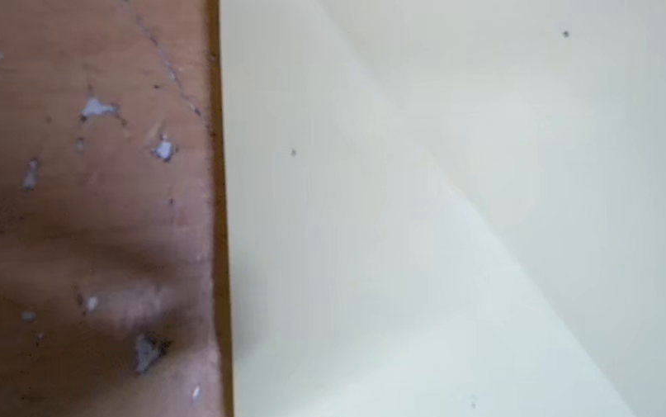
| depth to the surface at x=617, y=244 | 19 cm |
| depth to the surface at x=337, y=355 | 14 cm |
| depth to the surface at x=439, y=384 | 16 cm |
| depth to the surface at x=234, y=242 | 12 cm |
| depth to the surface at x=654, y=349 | 21 cm |
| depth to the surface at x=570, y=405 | 19 cm |
